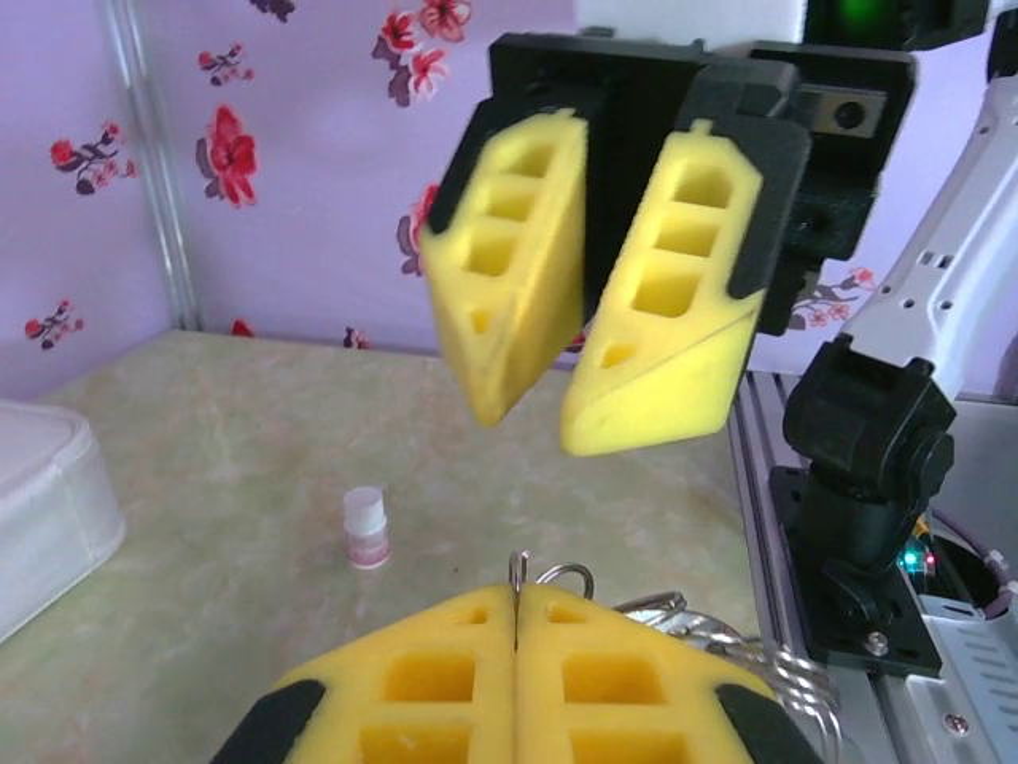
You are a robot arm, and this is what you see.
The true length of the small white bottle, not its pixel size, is 6 cm.
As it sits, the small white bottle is 5 cm tall.
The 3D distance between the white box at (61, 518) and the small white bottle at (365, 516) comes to 19 cm.
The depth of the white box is 39 cm.
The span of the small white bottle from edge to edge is 3 cm.
